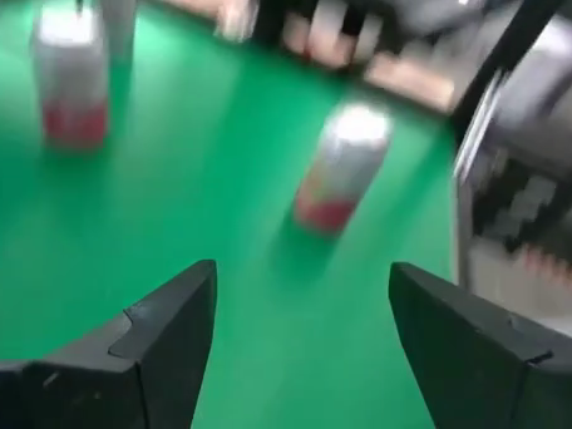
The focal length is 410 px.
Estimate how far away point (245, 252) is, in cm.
38.6
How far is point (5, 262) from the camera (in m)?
0.315
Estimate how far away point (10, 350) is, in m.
0.273
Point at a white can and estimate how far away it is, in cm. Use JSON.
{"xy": [67, 35], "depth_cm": 34.7}
